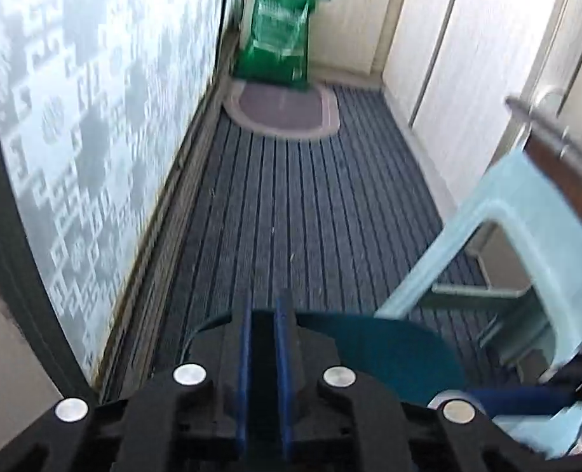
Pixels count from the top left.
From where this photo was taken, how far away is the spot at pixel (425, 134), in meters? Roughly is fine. 1.04 meters
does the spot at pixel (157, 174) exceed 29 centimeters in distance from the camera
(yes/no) Yes
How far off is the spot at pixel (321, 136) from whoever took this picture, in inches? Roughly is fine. 44 inches
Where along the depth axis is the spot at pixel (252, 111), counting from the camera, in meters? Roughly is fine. 1.13 meters
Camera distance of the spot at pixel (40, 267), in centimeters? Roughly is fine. 21 centimeters
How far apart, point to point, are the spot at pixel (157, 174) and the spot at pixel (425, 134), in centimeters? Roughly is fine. 80 centimeters
